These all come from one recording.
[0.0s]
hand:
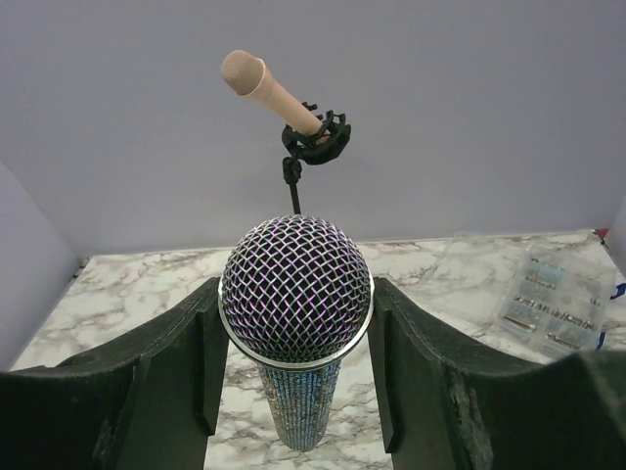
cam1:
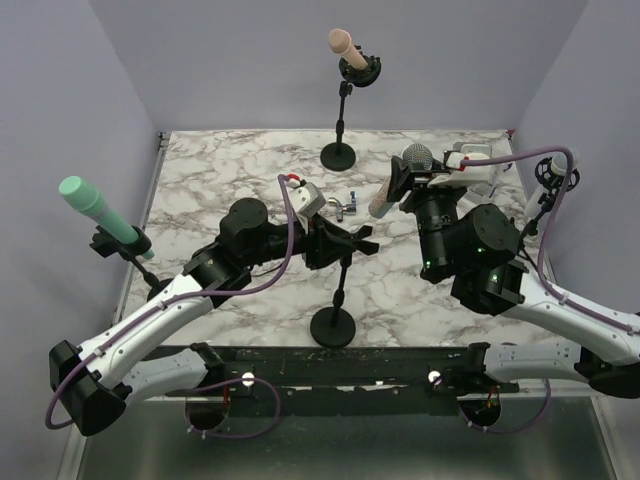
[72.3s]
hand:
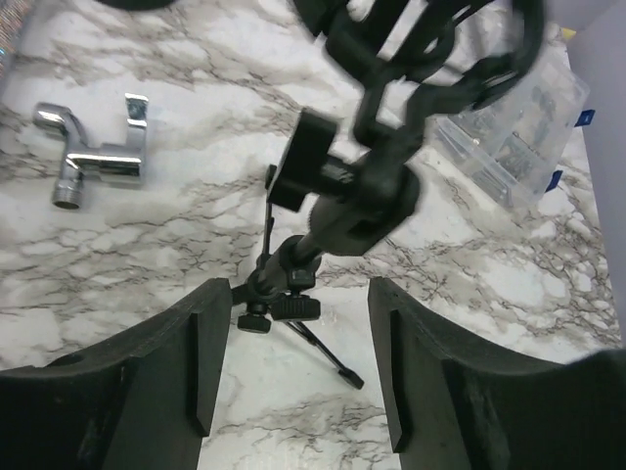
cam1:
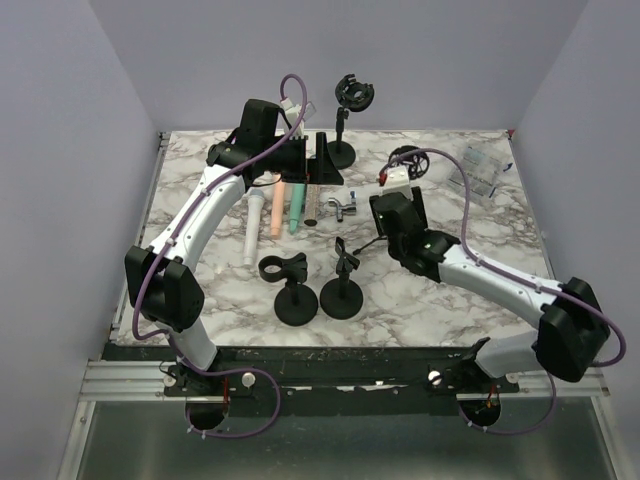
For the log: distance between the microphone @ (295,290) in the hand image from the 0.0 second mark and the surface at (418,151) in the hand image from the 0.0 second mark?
63.8 cm
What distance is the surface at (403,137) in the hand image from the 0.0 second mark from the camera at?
67.6 cm
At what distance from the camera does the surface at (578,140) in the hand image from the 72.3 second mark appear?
49.5 cm
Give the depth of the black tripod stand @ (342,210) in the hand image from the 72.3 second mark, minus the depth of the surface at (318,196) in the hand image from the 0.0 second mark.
-65.4 cm
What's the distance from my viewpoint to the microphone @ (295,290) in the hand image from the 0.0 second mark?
10.6 cm
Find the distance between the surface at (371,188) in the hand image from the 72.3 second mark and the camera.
11.1 cm
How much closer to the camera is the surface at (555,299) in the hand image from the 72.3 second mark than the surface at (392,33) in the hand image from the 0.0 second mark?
15.6 cm
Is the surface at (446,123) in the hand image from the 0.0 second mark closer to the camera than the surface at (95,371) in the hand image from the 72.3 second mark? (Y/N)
N
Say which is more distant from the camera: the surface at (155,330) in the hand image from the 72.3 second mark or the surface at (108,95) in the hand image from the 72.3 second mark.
the surface at (108,95) in the hand image from the 72.3 second mark
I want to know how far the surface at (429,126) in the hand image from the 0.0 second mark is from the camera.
66.0 cm
